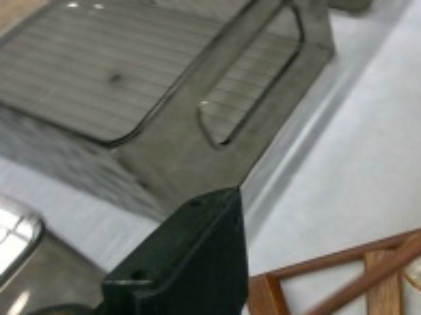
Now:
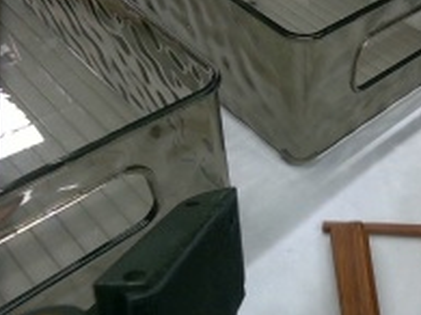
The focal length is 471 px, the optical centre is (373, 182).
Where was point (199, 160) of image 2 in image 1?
[71, 299]
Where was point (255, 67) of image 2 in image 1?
[108, 171]
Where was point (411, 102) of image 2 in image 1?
[297, 121]
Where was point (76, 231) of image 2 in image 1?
out of view
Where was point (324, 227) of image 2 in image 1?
hidden
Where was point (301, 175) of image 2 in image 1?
hidden
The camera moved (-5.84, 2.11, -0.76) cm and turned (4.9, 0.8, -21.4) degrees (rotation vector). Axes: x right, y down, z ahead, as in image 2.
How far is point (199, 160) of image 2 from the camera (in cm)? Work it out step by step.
In image 1: (71, 299)
Lens distortion: small
Without the rotation = (71, 299) rotated by (-4.9, -0.8, 21.4) degrees = (27, 219)
Disparity in x = 27 - 199 = -172 px
Pixels from centre = 27 - 373 = -346 px
Depth = (focal length · move right - pixels from centre · move ahead) / disparity = (471 · (-5.84) - (-346) · (-0.76)) / (-172) = (-2750.64 - 262.96) / (-172) = -3013.6 / (-172) = 17.5 cm
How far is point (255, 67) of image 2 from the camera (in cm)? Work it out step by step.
In image 1: (108, 171)
Lens distortion: small
Without the rotation = (108, 171) rotated by (-4.9, -0.8, 21.4) degrees = (116, 113)
Disparity in x = 116 - 255 = -139 px
Pixels from centre = 116 - 373 = -257 px
Depth = (focal length · move right - pixels from centre · move ahead) / disparity = (471 · (-5.84) - (-257) · (-0.76)) / (-139) = (-2750.64 - 195.32) / (-139) = -2945.96 / (-139) = 21.2 cm
